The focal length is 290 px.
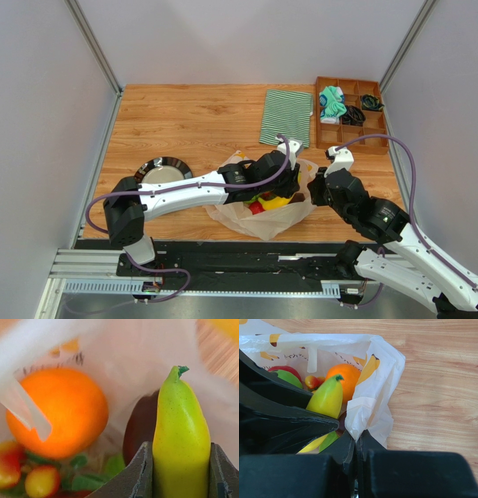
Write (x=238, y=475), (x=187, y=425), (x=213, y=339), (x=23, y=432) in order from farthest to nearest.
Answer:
(x=213, y=339), (x=23, y=432), (x=187, y=425), (x=238, y=475)

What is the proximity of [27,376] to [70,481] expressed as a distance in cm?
9.1

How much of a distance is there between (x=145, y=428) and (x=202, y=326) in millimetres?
182

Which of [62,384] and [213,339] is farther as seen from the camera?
[213,339]

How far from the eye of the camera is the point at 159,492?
0.120m

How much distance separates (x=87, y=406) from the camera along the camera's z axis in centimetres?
23.0

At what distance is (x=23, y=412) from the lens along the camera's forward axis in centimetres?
20.9

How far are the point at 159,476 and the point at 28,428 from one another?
12.5 centimetres

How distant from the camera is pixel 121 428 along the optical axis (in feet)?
0.856

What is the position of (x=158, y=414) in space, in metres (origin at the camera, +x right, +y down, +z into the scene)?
(0.016, 0.002, 0.121)

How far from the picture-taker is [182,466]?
4.48 inches

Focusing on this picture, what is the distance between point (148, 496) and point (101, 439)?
6.75 inches

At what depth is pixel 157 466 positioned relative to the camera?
11.9cm

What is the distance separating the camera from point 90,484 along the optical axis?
0.830 feet

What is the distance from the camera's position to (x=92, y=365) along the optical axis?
0.239 m

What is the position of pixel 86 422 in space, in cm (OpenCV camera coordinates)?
(-2.3, 1.0, 23.2)

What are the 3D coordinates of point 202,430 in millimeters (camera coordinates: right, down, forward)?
(34, 9, 116)

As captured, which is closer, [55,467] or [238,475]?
[238,475]

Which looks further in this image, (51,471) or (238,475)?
(51,471)

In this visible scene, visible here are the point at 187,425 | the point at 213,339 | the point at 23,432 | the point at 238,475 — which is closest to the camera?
the point at 238,475

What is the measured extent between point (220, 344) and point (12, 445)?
0.801ft

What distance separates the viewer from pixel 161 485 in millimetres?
119

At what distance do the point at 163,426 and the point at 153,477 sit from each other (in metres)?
0.021
